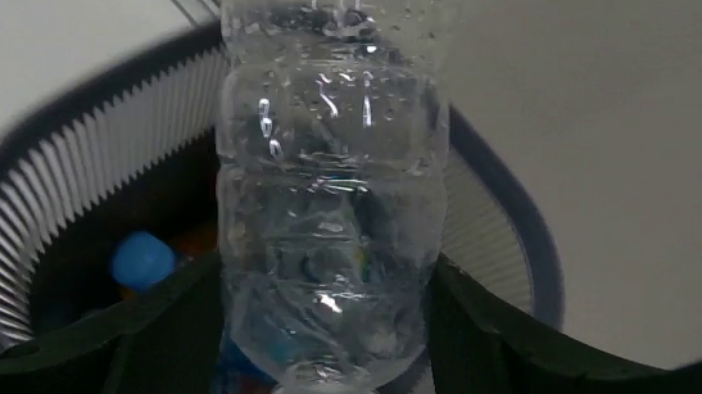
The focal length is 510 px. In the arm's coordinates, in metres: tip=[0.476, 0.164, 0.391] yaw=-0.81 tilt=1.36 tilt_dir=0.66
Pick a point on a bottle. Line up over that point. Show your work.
Bottle: at (329, 162)
Where the gripper would land: (324, 261)
Gap right in the picture ≈ -0.010 m
Gap up in the picture ≈ 0.017 m
Picture right, in the arm's axes = (cos(yaw), sin(yaw)) = (cos(-0.81), sin(-0.81)) = (0.689, -0.724)
Picture up, in the arm's axes = (-sin(yaw), cos(yaw)) = (0.724, 0.689)
Move = gap right · picture right + gap up · picture up = -0.010 · (0.689, -0.724) + 0.017 · (0.724, 0.689) = (0.005, 0.019) m
New position = tip + move = (0.476, 0.164) + (0.005, 0.019) = (0.481, 0.183) m
Distance to move = √(0.005² + 0.019²) = 0.01965 m
Already lined up (within 0.02 m)? 0.01965 < 0.02, so yes
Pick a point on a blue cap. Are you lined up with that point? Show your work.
Blue cap: at (143, 259)
Where the gripper would land: (324, 261)
Gap right in the picture ≈ -0.044 m
Gap up in the picture ≈ 0.046 m
Picture right, in the arm's axes = (cos(yaw), sin(yaw)) = (cos(-0.81), sin(-0.81)) = (0.689, -0.724)
Picture up, in the arm's axes = (-sin(yaw), cos(yaw)) = (0.724, 0.689)
Move = gap right · picture right + gap up · picture up = -0.044 · (0.689, -0.724) + 0.046 · (0.724, 0.689) = (0.003, 0.064) m
New position = tip + move = (0.476, 0.164) + (0.003, 0.064) = (0.479, 0.228) m
Distance to move = √(0.003² + 0.064²) = 0.064 m
Lined up (within 0.02 m)? 0.064 ≥ 0.02, so no
